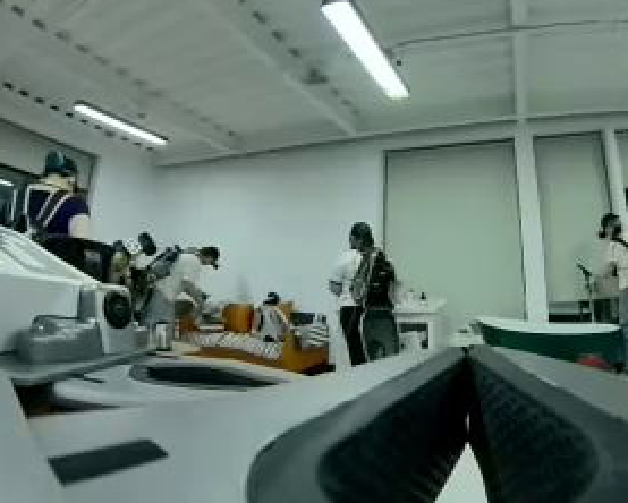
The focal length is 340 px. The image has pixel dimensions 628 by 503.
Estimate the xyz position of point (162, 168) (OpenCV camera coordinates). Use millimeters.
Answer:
(-2632, -1287, 6043)

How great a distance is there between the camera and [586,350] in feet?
7.02

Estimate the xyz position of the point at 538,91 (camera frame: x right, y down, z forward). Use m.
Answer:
(2.173, -1.615, 2.664)

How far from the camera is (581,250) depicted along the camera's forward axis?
2.77 metres

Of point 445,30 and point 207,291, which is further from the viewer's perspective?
point 207,291

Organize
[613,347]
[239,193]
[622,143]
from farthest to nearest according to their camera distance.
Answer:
[239,193] > [622,143] > [613,347]

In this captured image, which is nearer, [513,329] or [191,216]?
[513,329]

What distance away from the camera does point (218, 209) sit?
521.7cm

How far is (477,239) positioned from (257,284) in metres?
2.83

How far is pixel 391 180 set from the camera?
3941 millimetres

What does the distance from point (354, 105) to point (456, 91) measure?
1.17 meters

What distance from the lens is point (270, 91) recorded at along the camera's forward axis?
357.4 cm

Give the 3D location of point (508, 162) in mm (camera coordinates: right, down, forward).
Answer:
(2060, -947, 3188)

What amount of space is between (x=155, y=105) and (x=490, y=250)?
416.1 cm

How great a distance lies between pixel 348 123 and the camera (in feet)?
12.23

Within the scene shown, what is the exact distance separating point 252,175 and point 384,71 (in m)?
2.93

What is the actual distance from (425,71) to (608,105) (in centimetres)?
201.2

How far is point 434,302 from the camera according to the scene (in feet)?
10.68

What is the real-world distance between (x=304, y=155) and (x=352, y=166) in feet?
2.40

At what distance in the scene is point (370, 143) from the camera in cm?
402.9

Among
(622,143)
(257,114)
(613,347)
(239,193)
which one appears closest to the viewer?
(613,347)

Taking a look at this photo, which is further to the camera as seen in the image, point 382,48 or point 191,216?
point 191,216

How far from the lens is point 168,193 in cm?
585.7
